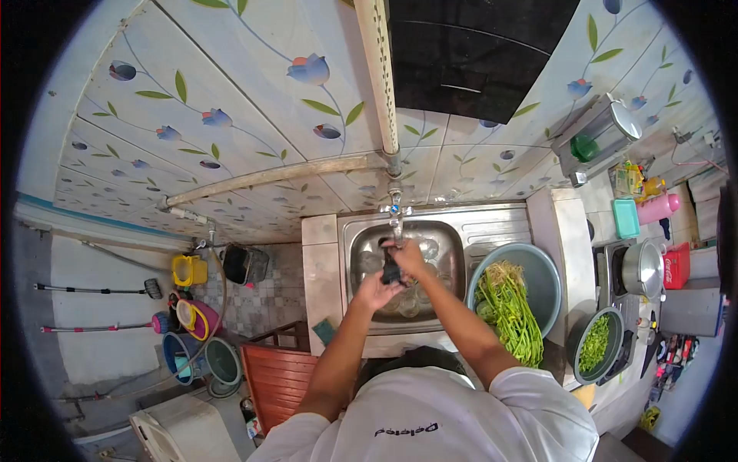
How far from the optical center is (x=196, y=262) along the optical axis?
4.867ft

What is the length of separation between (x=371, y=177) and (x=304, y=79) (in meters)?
0.33

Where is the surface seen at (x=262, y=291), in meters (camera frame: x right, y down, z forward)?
(-0.803, 0.361, 1.512)

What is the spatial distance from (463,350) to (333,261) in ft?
1.67

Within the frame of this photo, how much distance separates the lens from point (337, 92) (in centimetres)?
23.8

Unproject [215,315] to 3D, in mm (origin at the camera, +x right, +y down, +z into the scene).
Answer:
(-1177, 558, 1388)

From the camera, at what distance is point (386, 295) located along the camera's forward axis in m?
0.58

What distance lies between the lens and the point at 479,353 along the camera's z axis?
354 mm

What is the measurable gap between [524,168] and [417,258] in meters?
0.34

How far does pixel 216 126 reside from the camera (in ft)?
0.82

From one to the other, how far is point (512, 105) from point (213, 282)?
211.5cm

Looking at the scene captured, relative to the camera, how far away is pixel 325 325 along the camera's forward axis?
0.71m

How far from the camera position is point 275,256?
61.93 inches

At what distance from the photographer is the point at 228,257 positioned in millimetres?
1428

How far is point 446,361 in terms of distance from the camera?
0.53m

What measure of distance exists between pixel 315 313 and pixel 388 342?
0.865 feet

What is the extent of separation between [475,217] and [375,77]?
641 mm

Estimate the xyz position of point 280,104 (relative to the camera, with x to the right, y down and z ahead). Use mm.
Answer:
(-119, -169, 243)
